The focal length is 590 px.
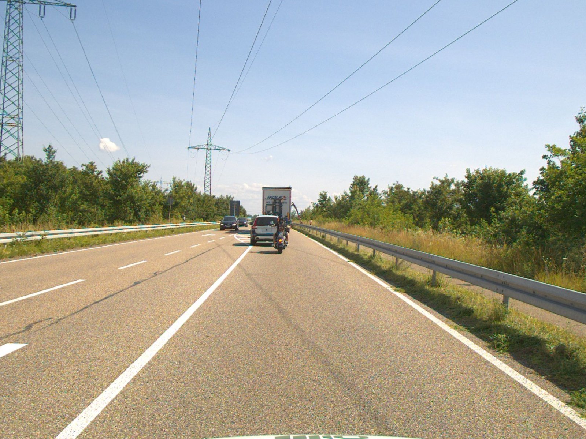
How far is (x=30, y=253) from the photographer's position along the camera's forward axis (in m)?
20.6

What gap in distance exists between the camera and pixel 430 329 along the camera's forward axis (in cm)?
832

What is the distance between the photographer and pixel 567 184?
17.5 metres

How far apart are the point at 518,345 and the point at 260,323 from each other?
11.3 feet

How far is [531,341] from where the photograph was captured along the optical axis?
22.8 feet

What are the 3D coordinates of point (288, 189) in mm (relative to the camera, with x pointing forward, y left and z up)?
(52818, 455, 2526)

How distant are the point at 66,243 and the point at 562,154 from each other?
61.5ft

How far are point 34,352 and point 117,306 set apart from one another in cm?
332

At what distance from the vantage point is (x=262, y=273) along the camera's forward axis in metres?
16.2

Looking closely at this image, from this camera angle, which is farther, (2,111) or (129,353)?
(2,111)

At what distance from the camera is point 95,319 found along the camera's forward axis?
860cm

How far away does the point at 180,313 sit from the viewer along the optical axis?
30.4ft

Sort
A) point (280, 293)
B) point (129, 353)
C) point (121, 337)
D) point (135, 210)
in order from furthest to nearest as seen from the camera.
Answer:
point (135, 210) > point (280, 293) > point (121, 337) > point (129, 353)

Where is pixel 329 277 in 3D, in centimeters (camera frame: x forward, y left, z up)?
(1509, -93, -142)

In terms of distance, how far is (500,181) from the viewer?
41.7 meters

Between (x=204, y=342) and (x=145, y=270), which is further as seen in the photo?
(x=145, y=270)

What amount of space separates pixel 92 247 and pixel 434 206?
3618 cm

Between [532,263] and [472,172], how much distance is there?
109 ft

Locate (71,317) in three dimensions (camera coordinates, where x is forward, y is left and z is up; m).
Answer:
(8.70, 3.26, -1.38)

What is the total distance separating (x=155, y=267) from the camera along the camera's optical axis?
17.5m

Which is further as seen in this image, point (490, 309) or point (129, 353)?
point (490, 309)

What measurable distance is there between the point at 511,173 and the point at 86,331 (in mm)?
38205

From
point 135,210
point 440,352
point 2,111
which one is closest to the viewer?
point 440,352
